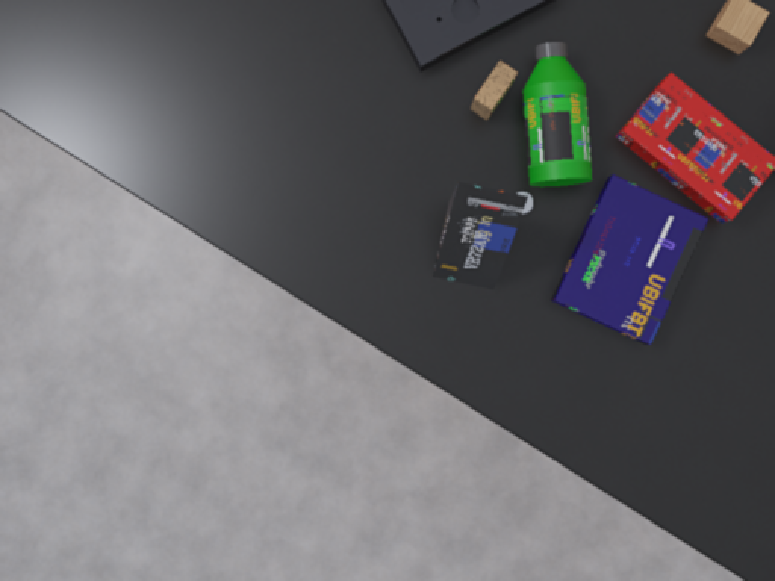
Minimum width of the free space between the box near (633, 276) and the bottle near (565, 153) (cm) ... 1.6cm
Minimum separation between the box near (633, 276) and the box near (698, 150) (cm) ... 1.0cm
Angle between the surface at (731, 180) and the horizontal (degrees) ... 0 deg
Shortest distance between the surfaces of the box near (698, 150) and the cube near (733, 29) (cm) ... 6.3cm
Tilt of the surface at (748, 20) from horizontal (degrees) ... 0 deg
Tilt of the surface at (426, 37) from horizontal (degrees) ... 0 deg
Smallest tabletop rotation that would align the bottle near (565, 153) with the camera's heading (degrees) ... 2 deg
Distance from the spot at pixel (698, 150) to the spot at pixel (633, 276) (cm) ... 13.5cm
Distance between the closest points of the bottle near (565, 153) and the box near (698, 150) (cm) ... 3.2cm
